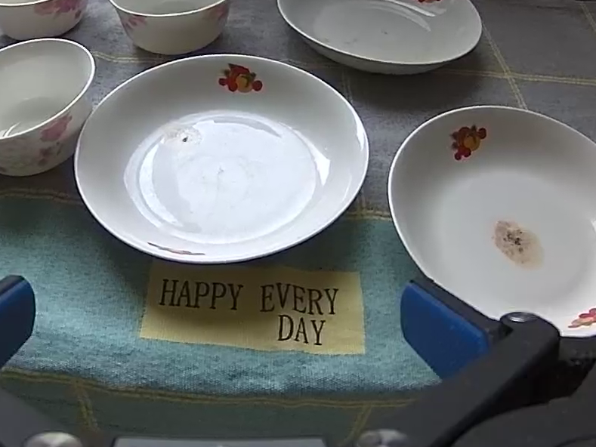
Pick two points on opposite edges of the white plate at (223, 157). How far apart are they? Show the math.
Real span ≈ 19.0 cm
Edge pixels: (75, 159), (367, 159)
Apparent span = 367 - 75 = 292 px
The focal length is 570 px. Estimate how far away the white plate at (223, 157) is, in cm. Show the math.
Distance = focal length × real span / apparent span = 570 × 19.0 / 292 = 37.1 cm
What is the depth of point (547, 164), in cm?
35.9
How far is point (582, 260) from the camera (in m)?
0.310
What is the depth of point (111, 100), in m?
0.407
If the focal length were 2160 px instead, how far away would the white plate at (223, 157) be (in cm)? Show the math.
Distance = focal length × real span / apparent span = 2160 × 19.0 / 292 = 140.5 cm
